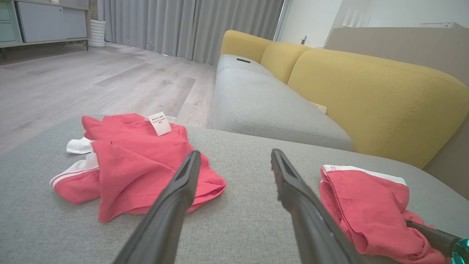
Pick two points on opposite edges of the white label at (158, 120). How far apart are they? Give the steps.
Real size ~ 3.3 cm
Opposite edges: (154, 114), (165, 133)
Size in pixels = sqrt((165 - 154)**2 + (133 - 114)**2) = 22 px
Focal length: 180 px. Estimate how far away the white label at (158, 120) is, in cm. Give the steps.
Depth = focal length * real size / size in pixels = 180 * 3.3 / 22 = 27.0 cm
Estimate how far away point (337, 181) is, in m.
0.281
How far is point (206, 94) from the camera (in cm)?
185.5
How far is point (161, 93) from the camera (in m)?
1.591
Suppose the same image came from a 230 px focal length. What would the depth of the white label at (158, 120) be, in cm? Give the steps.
Depth = focal length * real size / size in pixels = 230 * 3.3 / 22 = 34.5 cm
